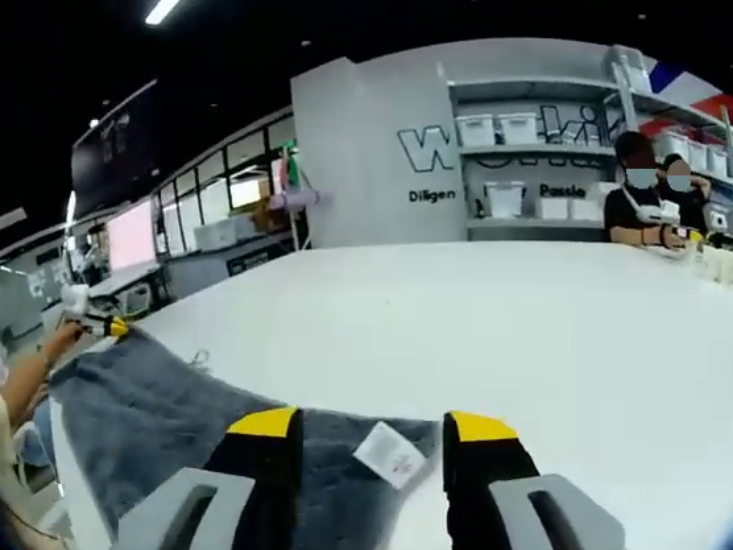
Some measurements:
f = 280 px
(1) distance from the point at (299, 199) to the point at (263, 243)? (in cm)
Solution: 57.3 centimetres
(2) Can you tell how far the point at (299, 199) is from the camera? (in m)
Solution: 2.462 metres
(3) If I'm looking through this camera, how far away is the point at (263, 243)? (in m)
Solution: 2.607 metres
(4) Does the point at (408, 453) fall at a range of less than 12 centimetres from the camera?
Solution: no
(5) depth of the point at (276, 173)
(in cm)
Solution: 391.3 centimetres
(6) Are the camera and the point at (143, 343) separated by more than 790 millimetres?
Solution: no
